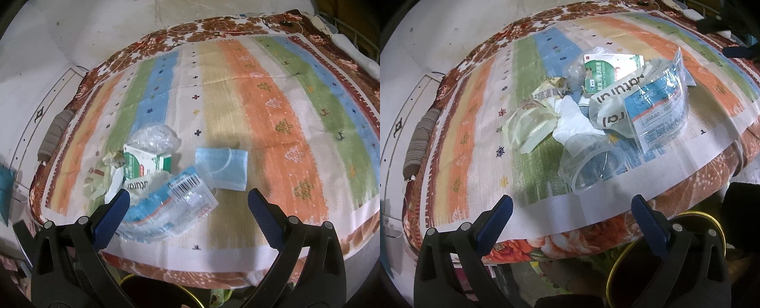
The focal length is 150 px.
more distant: the striped mat @ column 463, row 132 or the gold-rimmed bin @ column 620, row 265:
striped mat
depth of pixel column 557, row 117 (cm):
22.4
depth at pixel column 450, row 136 (cm):
35.1
